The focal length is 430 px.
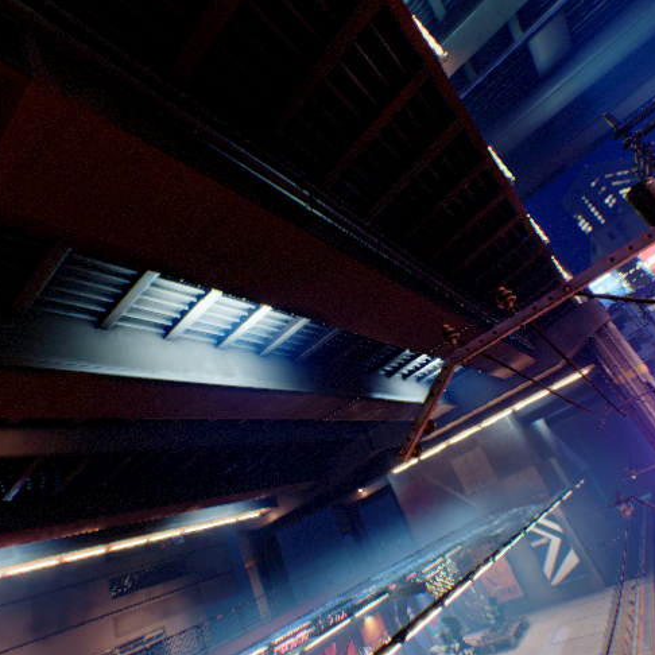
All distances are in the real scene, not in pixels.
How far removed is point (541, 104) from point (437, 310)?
1041 inches

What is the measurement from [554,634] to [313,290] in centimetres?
2731

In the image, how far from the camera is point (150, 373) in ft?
34.6

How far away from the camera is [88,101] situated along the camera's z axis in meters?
5.26

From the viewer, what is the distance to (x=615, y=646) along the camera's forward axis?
1951cm

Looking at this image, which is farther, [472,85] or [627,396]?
[472,85]

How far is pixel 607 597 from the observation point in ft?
85.7

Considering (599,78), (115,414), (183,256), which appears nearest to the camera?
(183,256)

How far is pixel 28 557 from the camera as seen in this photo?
793 inches

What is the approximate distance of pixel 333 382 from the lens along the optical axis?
16994mm

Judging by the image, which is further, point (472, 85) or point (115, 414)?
point (472, 85)

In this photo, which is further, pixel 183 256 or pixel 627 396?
pixel 627 396

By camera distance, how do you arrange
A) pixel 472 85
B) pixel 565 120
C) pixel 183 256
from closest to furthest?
pixel 183 256
pixel 472 85
pixel 565 120

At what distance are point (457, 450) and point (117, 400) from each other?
31368 mm

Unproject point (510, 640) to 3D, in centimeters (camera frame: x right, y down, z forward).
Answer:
(1115, 1919, 2486)

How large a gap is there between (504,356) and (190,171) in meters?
18.8

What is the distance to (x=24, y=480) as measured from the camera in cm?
1582

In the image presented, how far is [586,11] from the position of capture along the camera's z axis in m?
28.8

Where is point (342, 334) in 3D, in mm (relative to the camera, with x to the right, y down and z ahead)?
(588, 341, 16210)

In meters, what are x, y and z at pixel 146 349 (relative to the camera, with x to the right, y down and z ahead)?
(-4.56, 0.60, 10.92)

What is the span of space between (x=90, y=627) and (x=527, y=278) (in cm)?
4059

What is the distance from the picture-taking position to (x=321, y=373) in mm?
16668

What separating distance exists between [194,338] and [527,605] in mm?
33391
